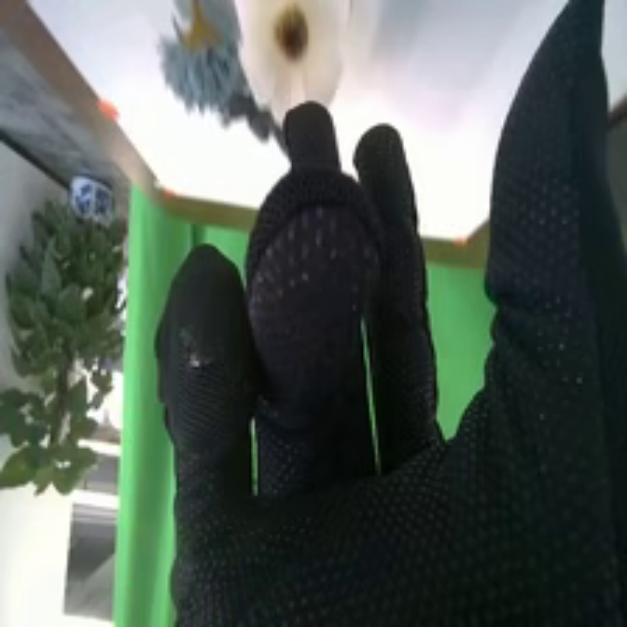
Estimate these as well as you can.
The depth of point column 166, row 200 is 30 cm.
